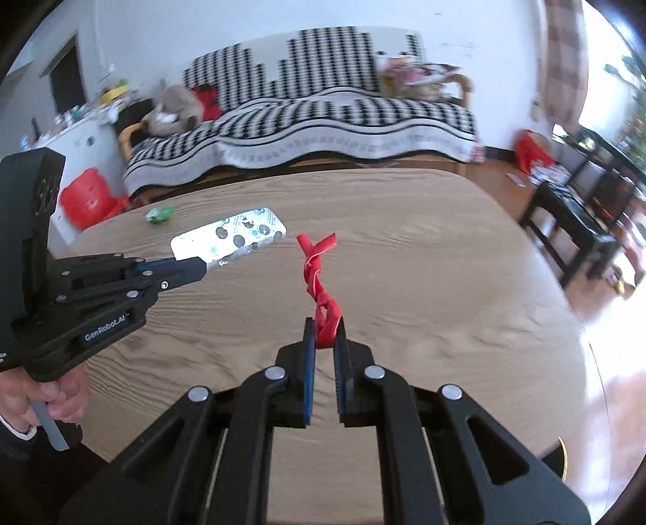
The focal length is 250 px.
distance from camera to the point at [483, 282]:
9.7 in.
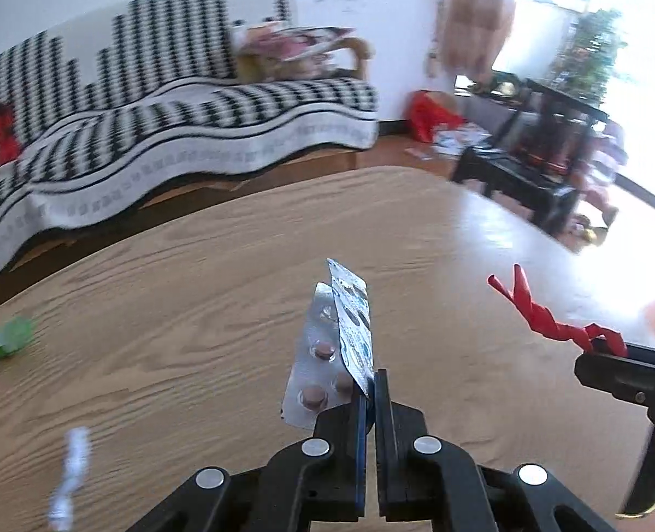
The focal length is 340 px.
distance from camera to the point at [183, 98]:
34.9 in.
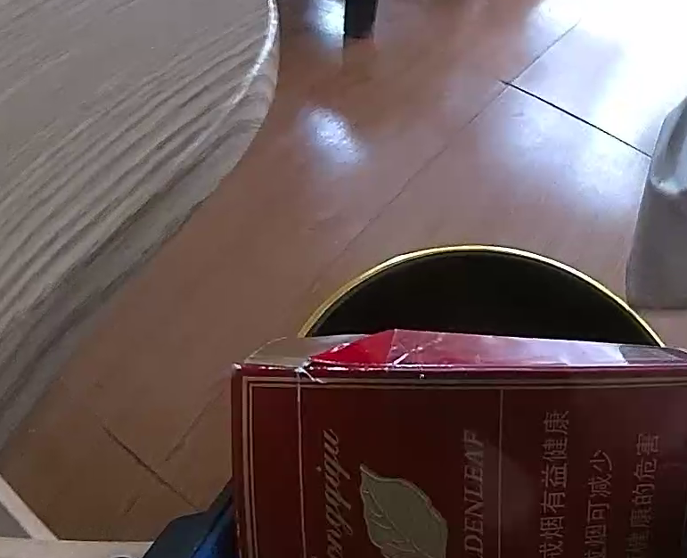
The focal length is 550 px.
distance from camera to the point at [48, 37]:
5.6 in.
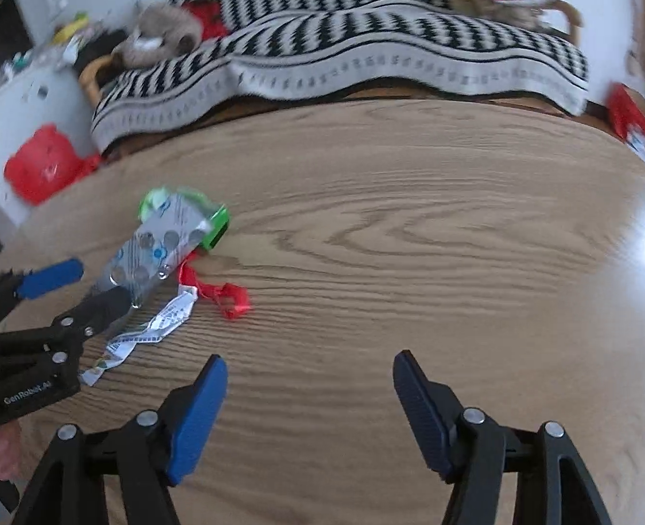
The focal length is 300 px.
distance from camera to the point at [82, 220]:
10.8 in.
